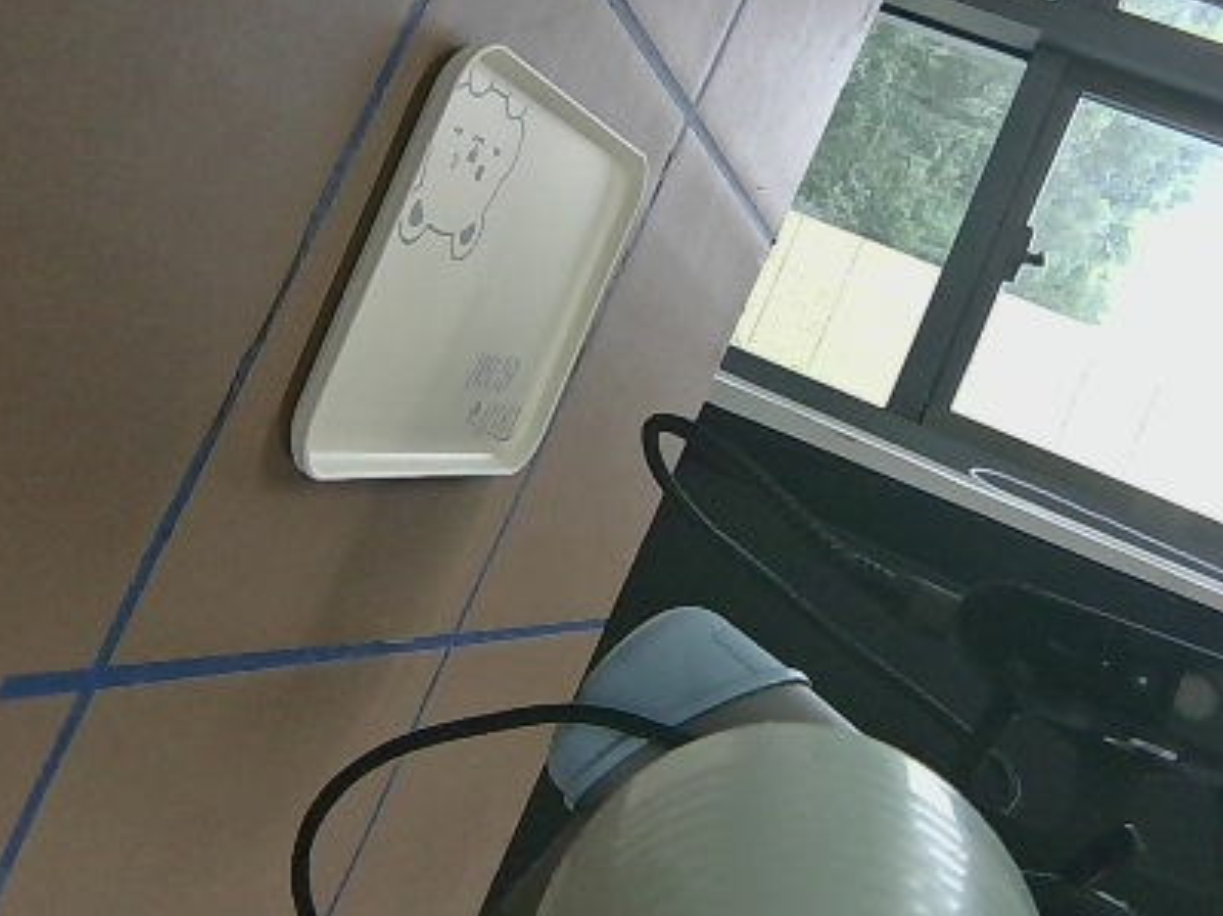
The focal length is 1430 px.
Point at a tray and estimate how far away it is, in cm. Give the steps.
Position in the image: (507, 215)
Opposite edges: (395, 476), (560, 90)
Size in the image = sqrt((560 - 395)^2 + (476 - 90)^2) = 420 px
Real size ≈ 22.3 cm
Depth = focal length * real size / size in the image = 1430 * 22.3 / 420 = 75.9 cm
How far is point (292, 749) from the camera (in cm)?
77.8
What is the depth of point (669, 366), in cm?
119.6
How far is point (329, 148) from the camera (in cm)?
58.4
